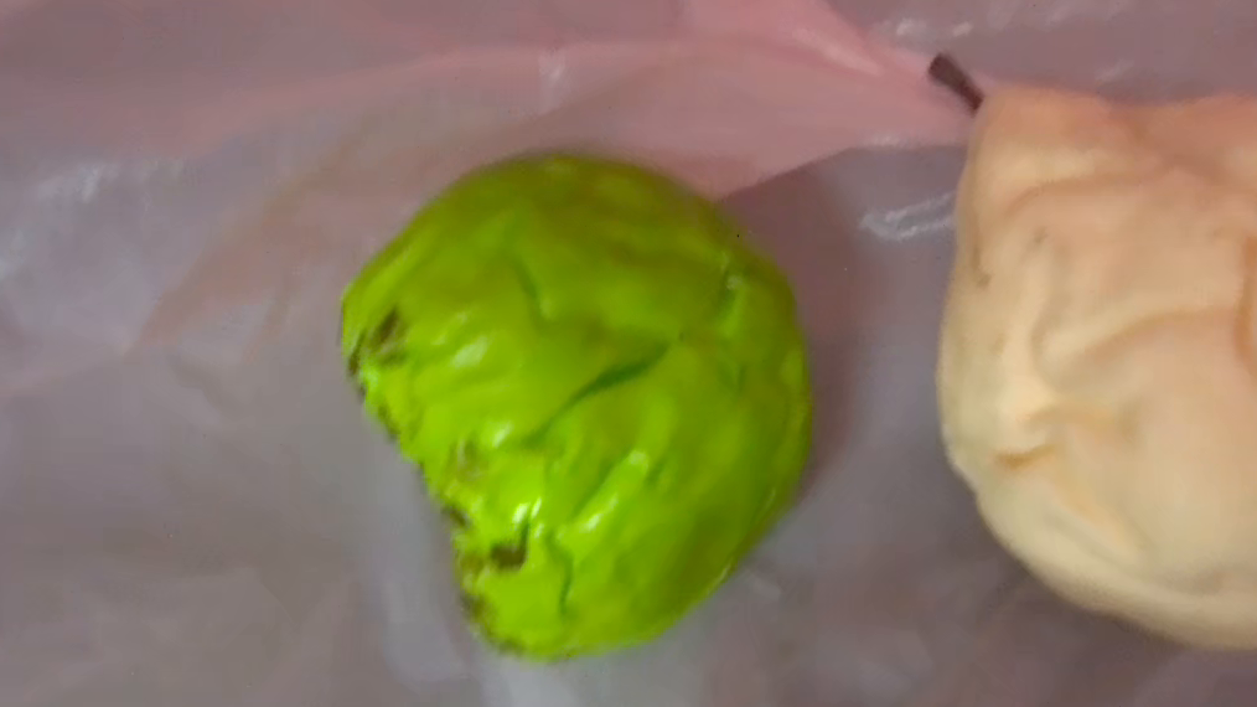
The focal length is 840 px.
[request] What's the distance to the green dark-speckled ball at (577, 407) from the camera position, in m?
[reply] 0.112 metres
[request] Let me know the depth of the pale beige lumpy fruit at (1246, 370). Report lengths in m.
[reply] 0.093 metres
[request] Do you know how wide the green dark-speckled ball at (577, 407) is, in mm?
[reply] 59 millimetres
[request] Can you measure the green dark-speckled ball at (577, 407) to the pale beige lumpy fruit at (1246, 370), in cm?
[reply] 7.9 centimetres
